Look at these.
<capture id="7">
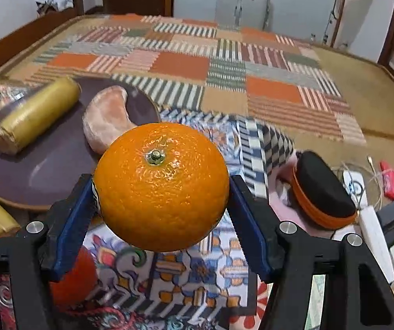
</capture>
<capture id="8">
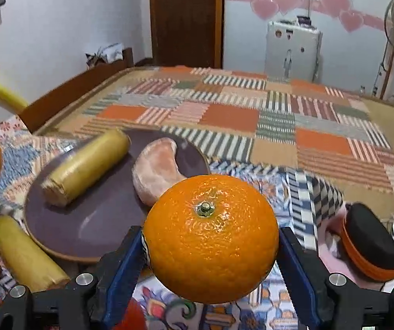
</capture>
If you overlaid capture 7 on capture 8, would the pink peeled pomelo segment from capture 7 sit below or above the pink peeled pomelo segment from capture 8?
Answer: Above
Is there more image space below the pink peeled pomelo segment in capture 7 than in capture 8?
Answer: Yes
